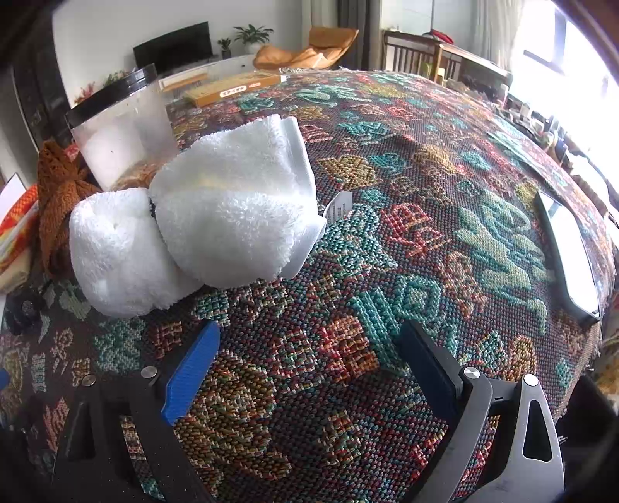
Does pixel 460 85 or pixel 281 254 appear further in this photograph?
pixel 460 85

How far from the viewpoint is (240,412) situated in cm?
8.8

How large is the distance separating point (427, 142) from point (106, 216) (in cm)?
29.3

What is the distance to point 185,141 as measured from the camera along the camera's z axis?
0.244m

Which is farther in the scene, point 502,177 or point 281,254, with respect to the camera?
point 502,177

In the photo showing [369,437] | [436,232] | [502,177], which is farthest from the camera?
[502,177]

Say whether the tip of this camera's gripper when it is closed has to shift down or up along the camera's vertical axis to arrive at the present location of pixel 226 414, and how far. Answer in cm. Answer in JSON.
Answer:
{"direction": "down", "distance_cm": 3.5}

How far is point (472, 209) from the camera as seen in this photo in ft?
0.524

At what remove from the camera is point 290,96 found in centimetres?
31.6

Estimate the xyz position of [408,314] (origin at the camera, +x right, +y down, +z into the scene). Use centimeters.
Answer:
(5.4, 3.0, 11.5)

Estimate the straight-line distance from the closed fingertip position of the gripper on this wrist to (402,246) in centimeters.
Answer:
7.5

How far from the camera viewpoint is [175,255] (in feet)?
0.290

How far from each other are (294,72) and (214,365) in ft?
1.974

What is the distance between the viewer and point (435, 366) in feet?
0.237

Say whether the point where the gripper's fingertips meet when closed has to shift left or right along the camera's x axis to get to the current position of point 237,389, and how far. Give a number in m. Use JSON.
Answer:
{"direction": "left", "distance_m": 0.033}

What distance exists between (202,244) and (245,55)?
2.809 meters

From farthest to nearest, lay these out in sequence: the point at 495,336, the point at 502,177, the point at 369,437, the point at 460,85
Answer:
the point at 460,85, the point at 502,177, the point at 495,336, the point at 369,437

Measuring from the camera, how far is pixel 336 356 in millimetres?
104

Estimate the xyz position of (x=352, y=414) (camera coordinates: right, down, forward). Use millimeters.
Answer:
(20, 69, 87)

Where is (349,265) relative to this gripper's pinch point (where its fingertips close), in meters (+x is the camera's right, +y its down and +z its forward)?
(0.023, -0.031, 0.004)

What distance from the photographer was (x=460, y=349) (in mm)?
100

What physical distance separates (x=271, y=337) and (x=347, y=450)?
66 millimetres

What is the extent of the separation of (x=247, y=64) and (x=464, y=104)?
247.4cm

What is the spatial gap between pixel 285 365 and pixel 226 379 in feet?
0.096

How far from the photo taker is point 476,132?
0.880ft

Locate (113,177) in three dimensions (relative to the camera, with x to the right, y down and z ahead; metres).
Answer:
(-0.148, -0.060, 0.132)

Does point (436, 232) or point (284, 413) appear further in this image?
point (436, 232)
